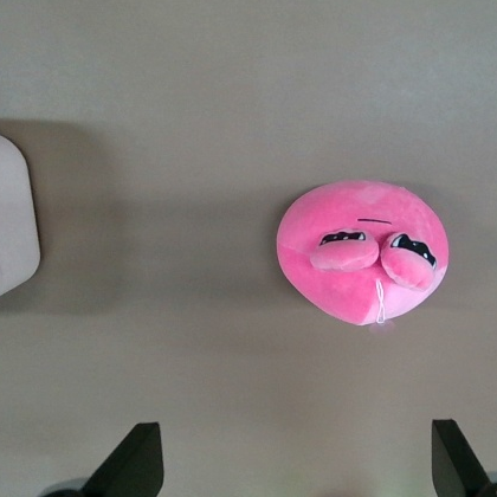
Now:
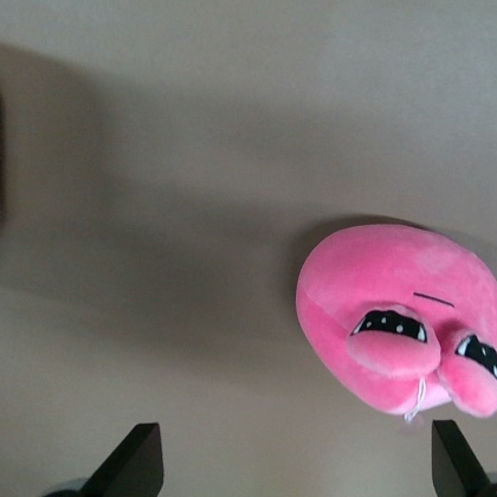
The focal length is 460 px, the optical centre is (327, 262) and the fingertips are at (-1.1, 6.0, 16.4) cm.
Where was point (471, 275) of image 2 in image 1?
[402, 201]
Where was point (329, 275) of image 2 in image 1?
[294, 224]
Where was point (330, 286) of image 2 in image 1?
[296, 232]
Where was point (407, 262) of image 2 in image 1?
[349, 199]
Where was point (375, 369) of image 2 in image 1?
[331, 266]
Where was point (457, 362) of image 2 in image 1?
[393, 252]
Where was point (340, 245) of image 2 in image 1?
[300, 203]
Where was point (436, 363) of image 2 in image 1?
[375, 253]
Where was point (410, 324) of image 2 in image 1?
[354, 234]
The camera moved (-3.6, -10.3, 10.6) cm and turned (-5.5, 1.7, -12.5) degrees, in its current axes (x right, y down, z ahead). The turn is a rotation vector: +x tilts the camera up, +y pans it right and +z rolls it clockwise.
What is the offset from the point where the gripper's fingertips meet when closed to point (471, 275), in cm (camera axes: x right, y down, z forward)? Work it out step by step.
Match in image 1: (402, 201)
Lens distortion: small
Without the rotation = (402, 201) rotated by (5.5, -1.7, 12.5) degrees = (406, 173)
Disparity in y = 173 - 275 = -102 px
Pixels from centre = 173 - 262 = -89 px
Depth = (focal length * move down - pixels from centre * move ahead) / disparity = (460 * (-10.3) - (-89) * 10.6) / (-102) = (-4738 - (-943.4)) / (-102) = -3794.6 / (-102) = 37.2 cm
Right of the camera = (x - centre x) * depth / focal length = (471 - 327) * 37.2 / 460 = 11.6 cm
Down from the camera = (y - centre y) * depth / focal length = (275 - 262) * 37.2 / 460 = 1.1 cm
Offset = (right, down, depth) - fingertips = (11.6, 1.1, 37.2) - (-1.1, 6.0, 16.4) = (12.7, -4.9, 20.8) cm
Between the fingers? no
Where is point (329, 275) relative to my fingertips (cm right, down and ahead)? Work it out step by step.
Match in image 1: (294, 224)
Lens distortion: small
Without the rotation = (294, 224) rotated by (5.5, -1.7, 12.5) degrees = (294, 171)
Disparity in y = 171 - 275 = -104 px
Pixels from centre = 171 - 262 = -91 px
Depth = (focal length * move down - pixels from centre * move ahead) / disparity = (460 * (-10.3) - (-91) * 10.6) / (-104) = (-4738 - (-964.6)) / (-104) = -3773.4 / (-104) = 36.3 cm
Right of the camera = (x - centre x) * depth / focal length = (329 - 327) * 36.3 / 460 = 0.2 cm
Down from the camera = (y - centre y) * depth / focal length = (275 - 262) * 36.3 / 460 = 1.0 cm
Offset = (right, down, depth) - fingertips = (0.2, 1.0, 36.3) - (-1.1, 6.0, 16.4) = (1.3, -5.0, 19.9) cm
Between the fingers? no
